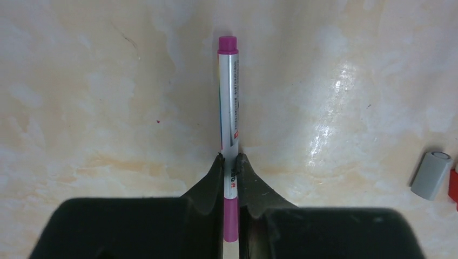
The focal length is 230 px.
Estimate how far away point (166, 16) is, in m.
0.115
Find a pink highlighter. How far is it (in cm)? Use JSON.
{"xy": [228, 51], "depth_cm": 11.7}
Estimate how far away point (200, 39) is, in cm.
11.9
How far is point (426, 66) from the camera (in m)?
0.121
